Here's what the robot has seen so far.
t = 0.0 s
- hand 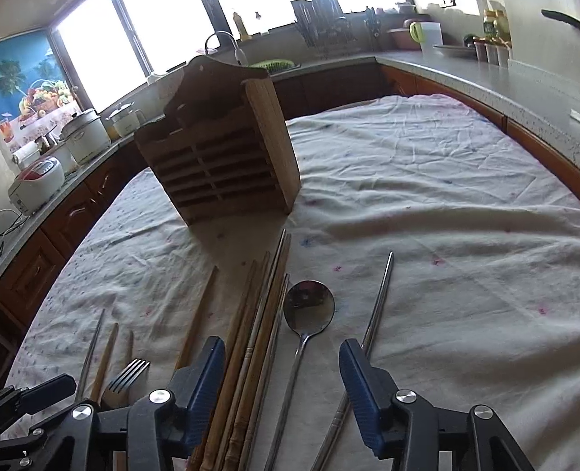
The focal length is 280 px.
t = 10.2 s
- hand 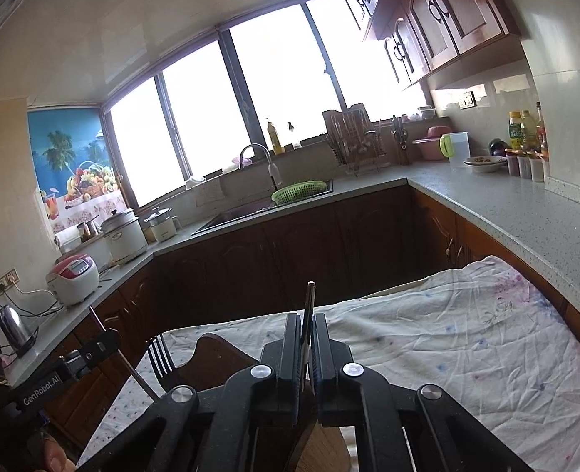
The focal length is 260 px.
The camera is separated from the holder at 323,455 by 12.0 cm.
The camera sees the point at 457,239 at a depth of 64.6 cm.
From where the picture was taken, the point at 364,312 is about 39.6 cm away.
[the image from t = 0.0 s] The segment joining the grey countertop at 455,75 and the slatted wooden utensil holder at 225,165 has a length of 55.1 cm.
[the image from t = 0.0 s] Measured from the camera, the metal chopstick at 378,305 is 17.2 cm away.
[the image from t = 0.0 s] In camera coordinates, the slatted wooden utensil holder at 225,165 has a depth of 26.5 cm.
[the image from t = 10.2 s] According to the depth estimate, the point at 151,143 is 191.0 cm from the camera.
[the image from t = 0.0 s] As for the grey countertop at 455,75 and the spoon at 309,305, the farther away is the grey countertop.
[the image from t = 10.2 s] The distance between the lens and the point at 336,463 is 13.8 cm.
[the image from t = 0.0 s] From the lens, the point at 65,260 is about 90.0 cm away.
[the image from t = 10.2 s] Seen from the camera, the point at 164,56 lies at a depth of 158.1 cm.
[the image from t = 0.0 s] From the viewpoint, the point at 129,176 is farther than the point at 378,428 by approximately 133.6 cm.
